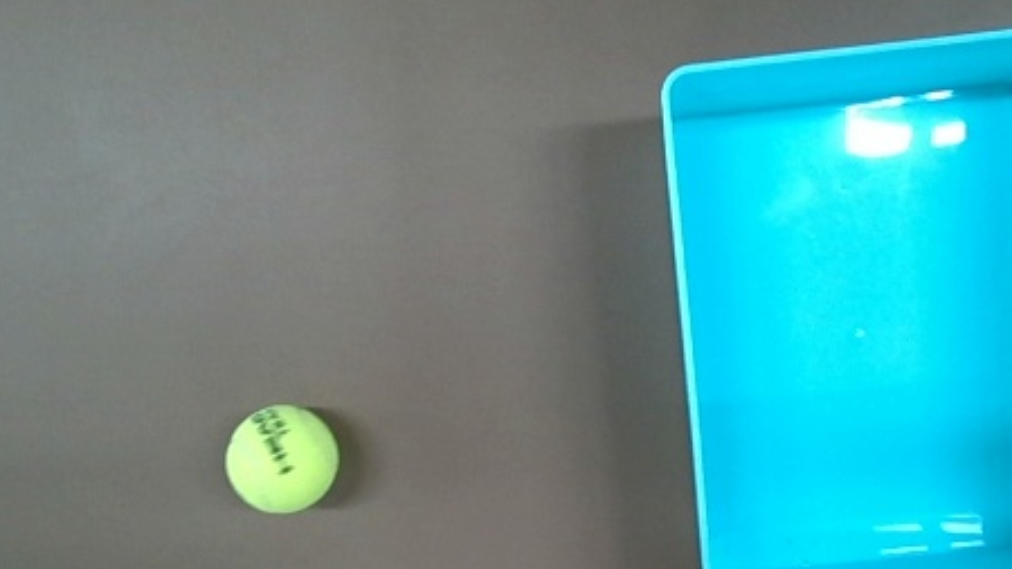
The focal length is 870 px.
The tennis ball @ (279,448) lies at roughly 510 millimetres from the camera.
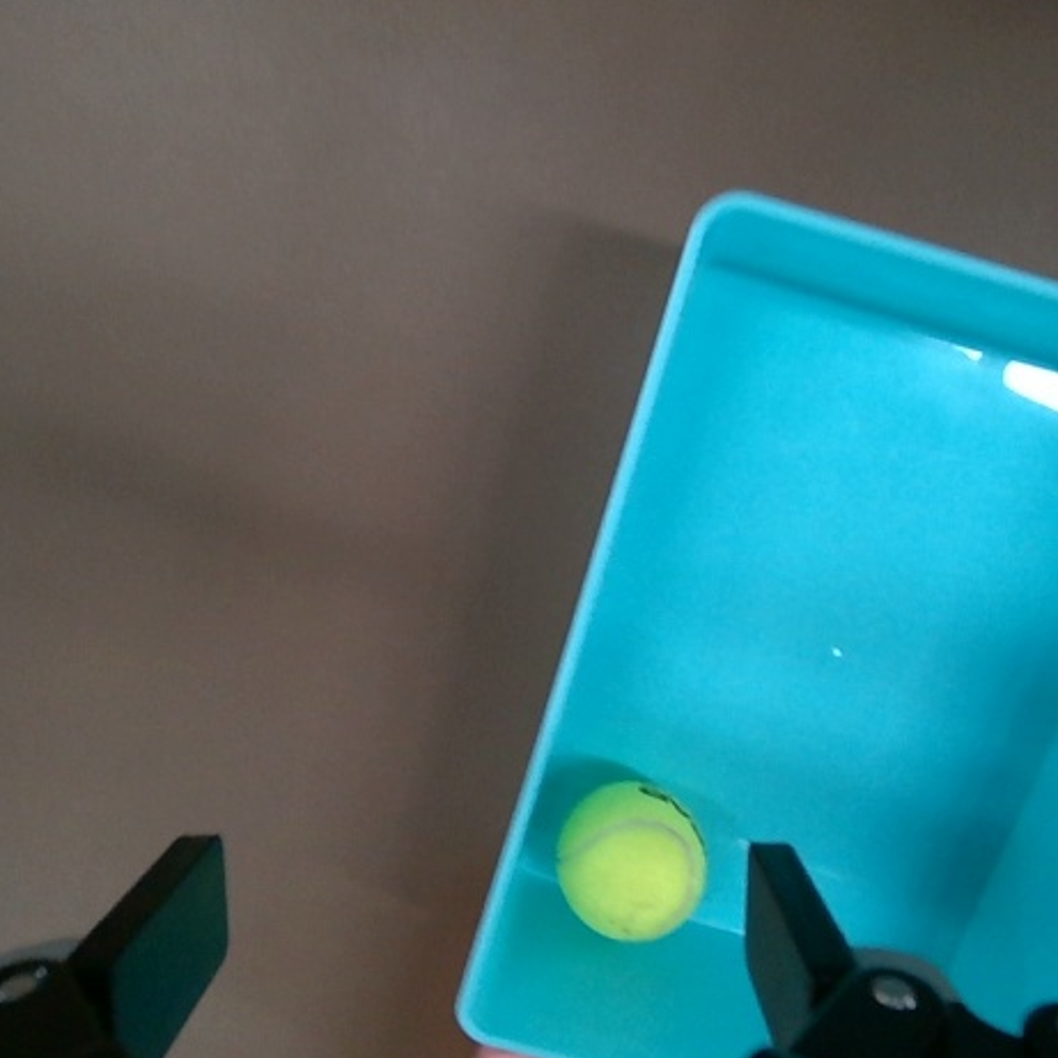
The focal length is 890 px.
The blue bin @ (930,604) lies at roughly 386 millimetres from the camera.
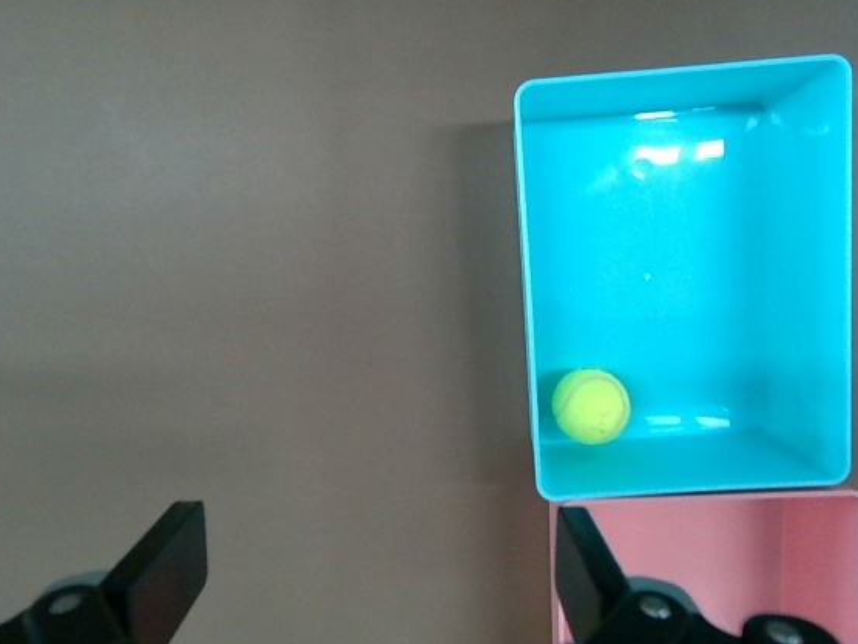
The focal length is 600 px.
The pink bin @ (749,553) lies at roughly 560 millimetres from the camera.
